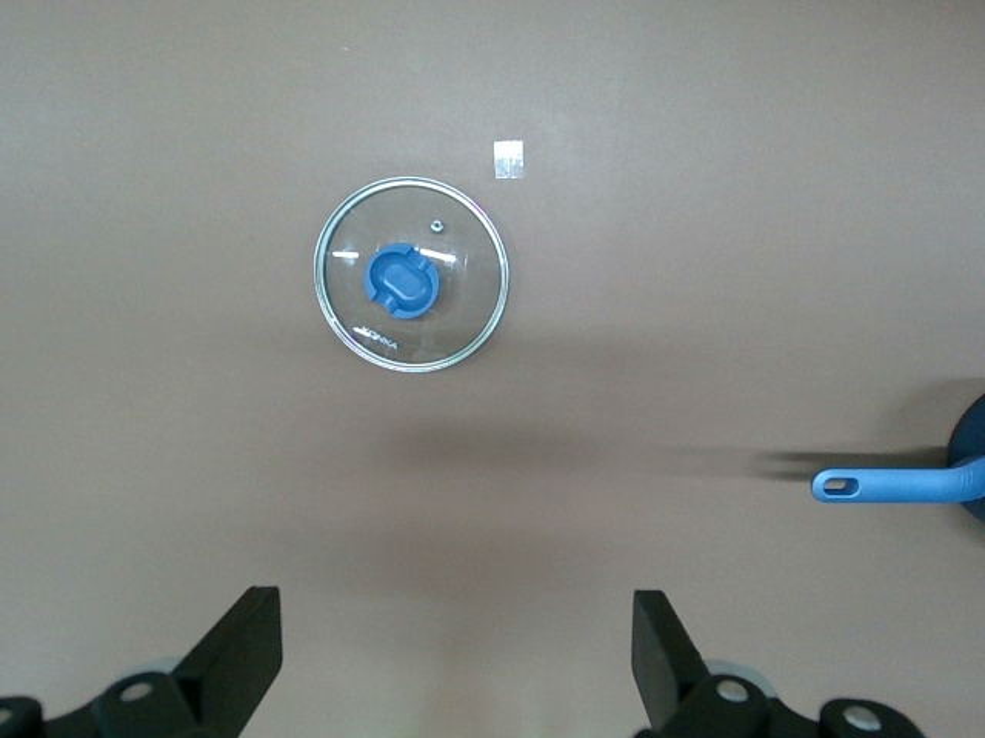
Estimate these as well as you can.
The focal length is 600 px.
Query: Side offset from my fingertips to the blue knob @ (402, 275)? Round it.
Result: 3 in left
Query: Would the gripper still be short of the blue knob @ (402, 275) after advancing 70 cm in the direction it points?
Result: no
